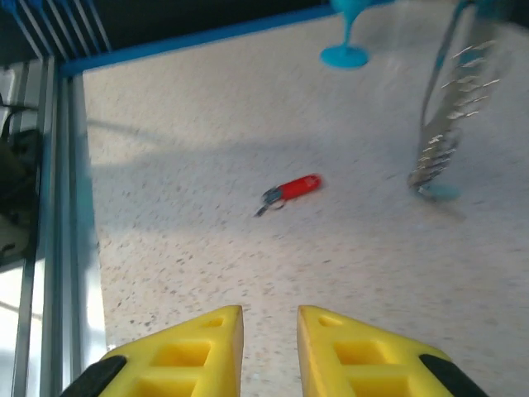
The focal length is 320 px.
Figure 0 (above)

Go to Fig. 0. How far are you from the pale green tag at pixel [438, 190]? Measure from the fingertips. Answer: That's about 0.292 m.
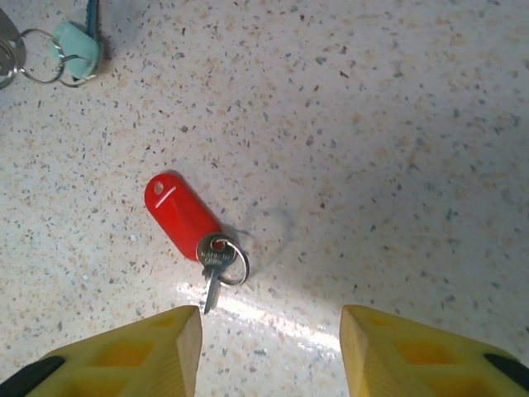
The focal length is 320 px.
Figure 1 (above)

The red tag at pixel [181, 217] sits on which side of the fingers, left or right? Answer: Should be left.
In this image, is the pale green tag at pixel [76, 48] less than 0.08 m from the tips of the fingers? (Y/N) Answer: N
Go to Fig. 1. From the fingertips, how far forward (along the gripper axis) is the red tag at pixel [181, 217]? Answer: 0.064 m forward.
